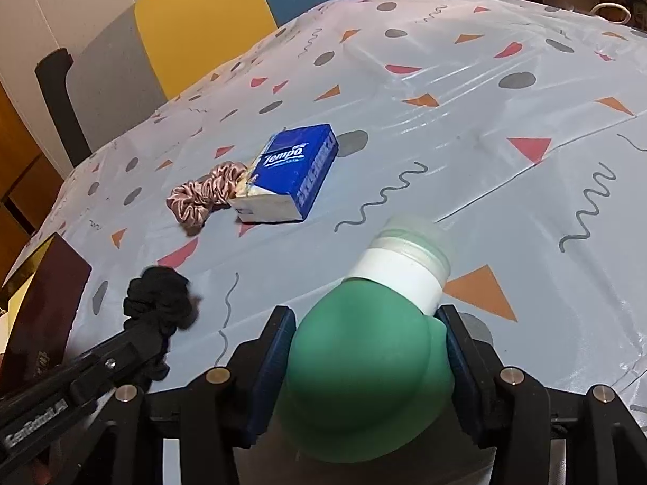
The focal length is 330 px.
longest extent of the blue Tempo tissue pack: 8.3 centimetres.
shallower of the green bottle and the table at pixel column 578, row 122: The green bottle.
